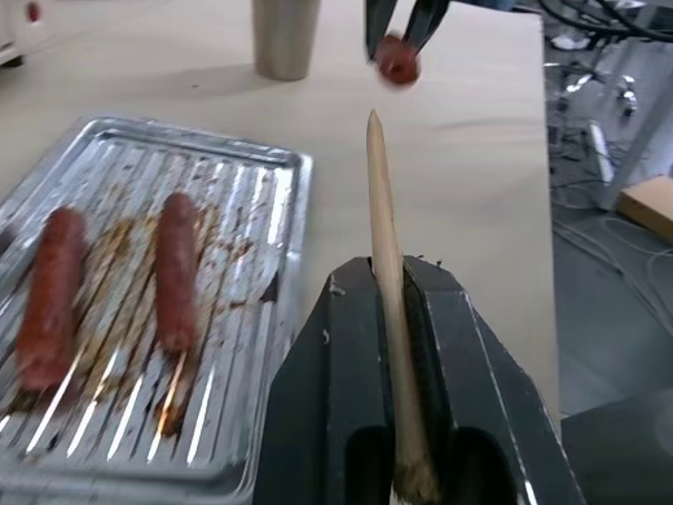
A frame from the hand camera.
**Question:** How far away from the viewer does the spot at (177, 456) sit (cm)? Just the number.
**Answer:** 16.5

**Question:** How far away from the viewer does the cup seen at (287, 14) sit (cm)? Just the number.
**Answer:** 39.2

**Question:** How far away from the viewer does the spot at (259, 403) sit (cm)? Just the number.
**Answer:** 18.3

**Question:** How far away from the viewer does the spot at (262, 314) sit (cm)? Just the number.
**Answer:** 21.7

**Question:** How far away from the viewer does the spot at (400, 451) sit (cm)? Just the number.
**Answer:** 6.4

**Question:** How far away from the viewer does the spot at (188, 354) sit (cm)? Just the number.
**Answer:** 19.8

**Question:** Ranking the spot at (99, 303) and the spot at (77, 172) by distance from the camera, which comes out farther?
**Answer:** spot at (77, 172)

